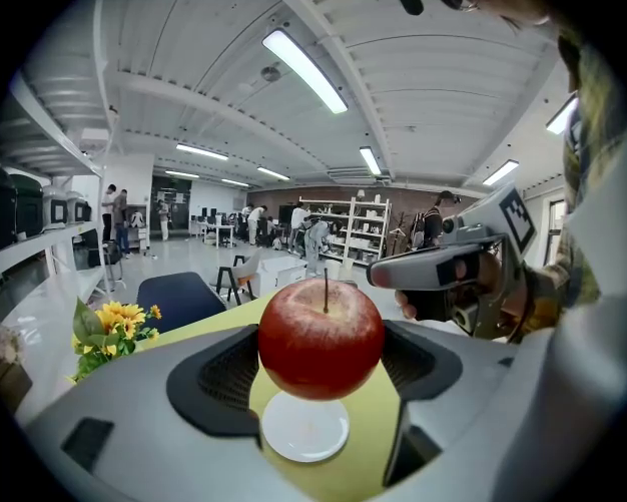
Point 316,135 and point 232,270: which is further from the camera? point 316,135
Need to know the nearer one: point 284,222 or point 301,359. point 301,359
For this photo, is point 356,221 or point 277,121 closer to the camera? point 277,121
Kindly provide the distance between point 284,222 and point 277,121. In feet, please. Digits only. 11.6
From this vantage point, how far off is point 256,156? In feet, please. Digits only. 12.7
